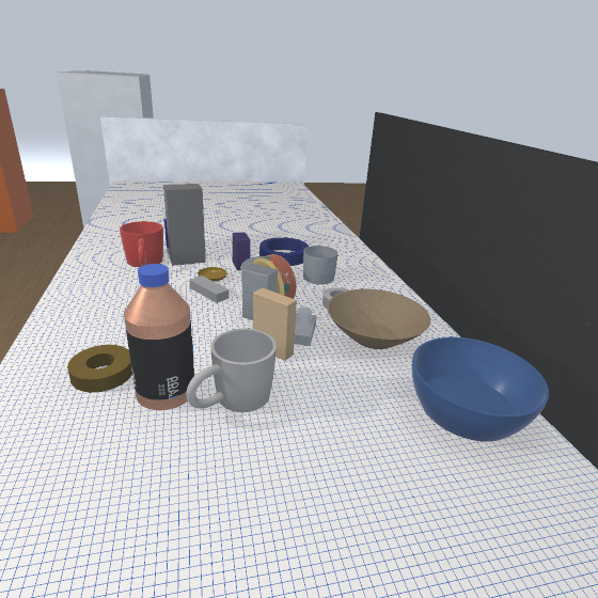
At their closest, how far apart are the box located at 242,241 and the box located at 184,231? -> 5.2cm
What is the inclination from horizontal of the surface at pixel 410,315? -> 47 degrees
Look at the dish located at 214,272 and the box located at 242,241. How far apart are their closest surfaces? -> 2.7cm
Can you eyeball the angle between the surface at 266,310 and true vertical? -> 0 degrees
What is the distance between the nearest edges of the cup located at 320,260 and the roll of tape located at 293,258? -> 3.9cm
